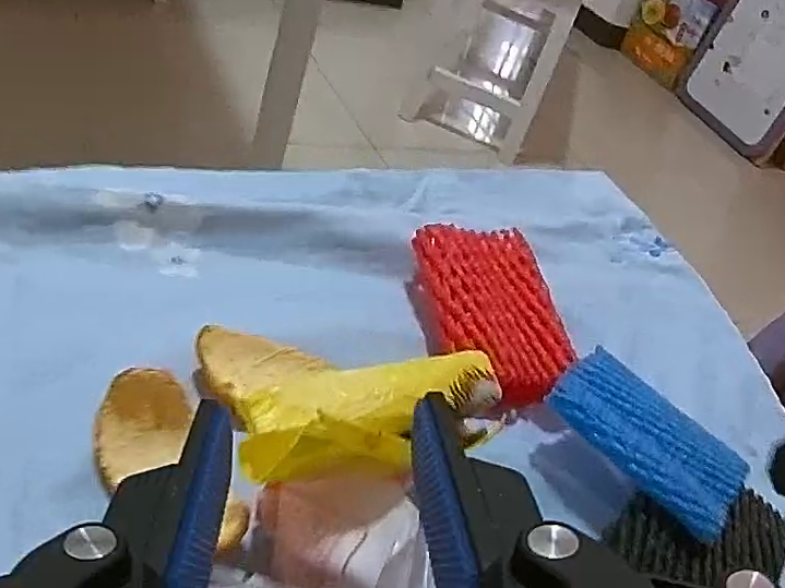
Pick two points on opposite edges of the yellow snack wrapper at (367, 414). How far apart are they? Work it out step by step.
Actual size ≈ 3.1 cm
Edge pixels: (361, 367), (375, 472)
Apparent size = √((375 − 361)² + (472 − 367)²) = 106 px
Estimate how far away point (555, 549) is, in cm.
7.3
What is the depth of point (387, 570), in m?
0.17
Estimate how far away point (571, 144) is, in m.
1.76
